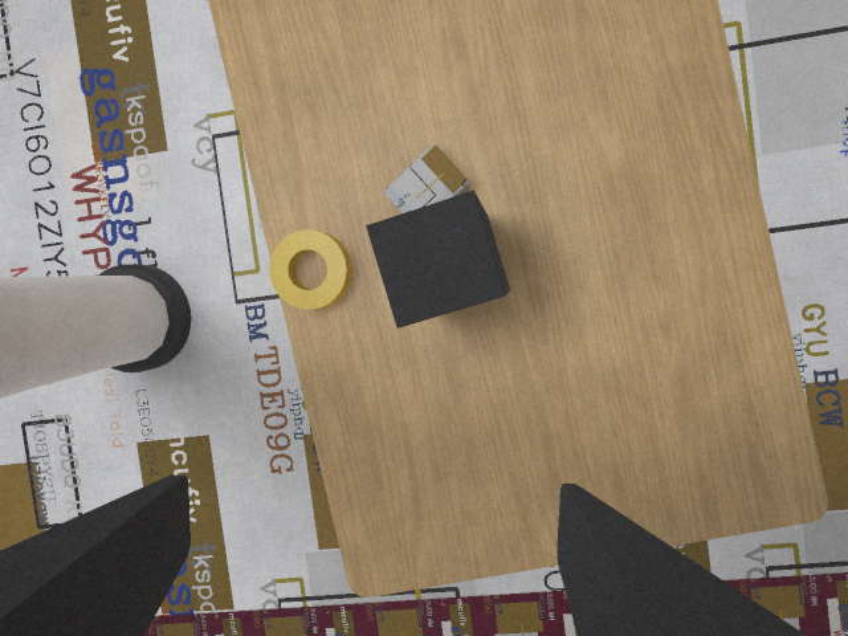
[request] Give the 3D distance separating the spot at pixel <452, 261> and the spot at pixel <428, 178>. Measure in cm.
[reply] roughly 16 centimeters
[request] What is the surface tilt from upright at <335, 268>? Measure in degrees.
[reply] roughly 90 degrees
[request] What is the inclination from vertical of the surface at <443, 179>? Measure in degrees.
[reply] roughly 90 degrees
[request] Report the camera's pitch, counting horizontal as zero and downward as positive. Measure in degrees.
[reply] roughly 81 degrees
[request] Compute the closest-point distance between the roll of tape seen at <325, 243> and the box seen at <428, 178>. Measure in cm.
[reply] roughly 5 centimeters
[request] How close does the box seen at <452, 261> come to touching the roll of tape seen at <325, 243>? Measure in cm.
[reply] roughly 5 centimeters
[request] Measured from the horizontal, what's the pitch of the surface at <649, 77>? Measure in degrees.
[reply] roughly 0 degrees
